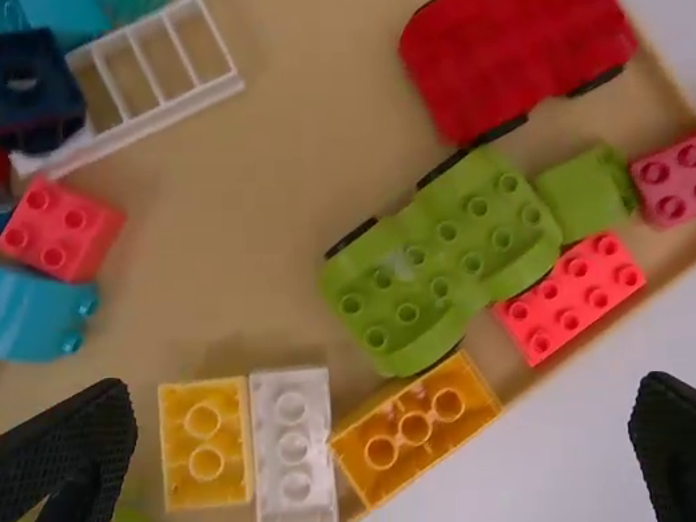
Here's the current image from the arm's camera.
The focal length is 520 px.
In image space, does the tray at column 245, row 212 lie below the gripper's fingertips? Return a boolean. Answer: False.
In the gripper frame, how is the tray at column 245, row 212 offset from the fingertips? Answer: The gripper should go 6.1 cm to the left, 2.6 cm down and 13.5 cm forward.
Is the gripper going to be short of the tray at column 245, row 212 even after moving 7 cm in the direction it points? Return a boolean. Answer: true
